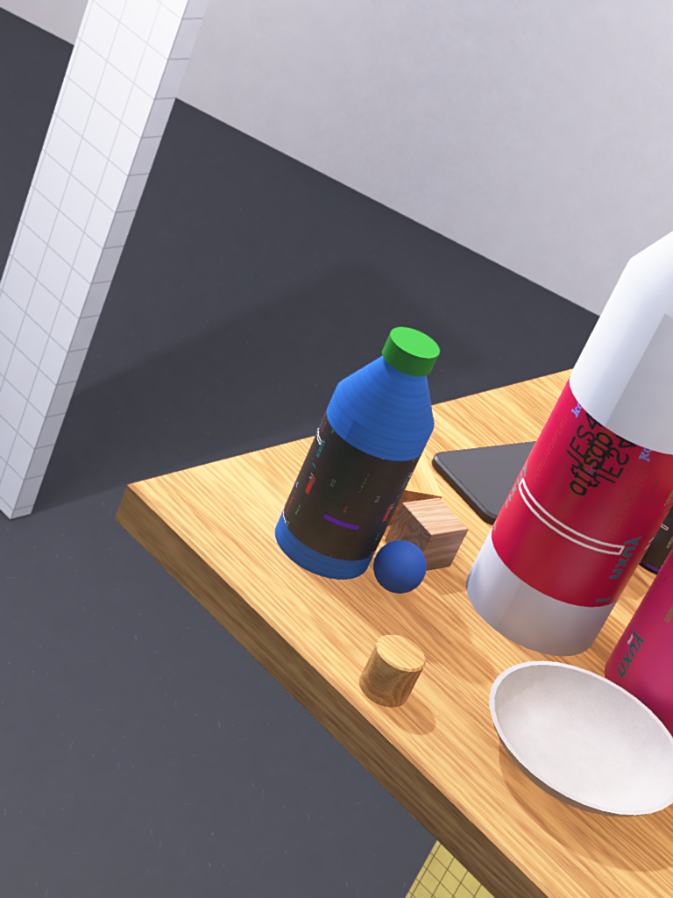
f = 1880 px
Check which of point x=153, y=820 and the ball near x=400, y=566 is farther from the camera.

Point x=153, y=820.

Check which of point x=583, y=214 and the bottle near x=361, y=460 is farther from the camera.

Point x=583, y=214.

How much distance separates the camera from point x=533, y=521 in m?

Around 1.097 m.

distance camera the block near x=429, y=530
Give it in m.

Around 1.135 m.

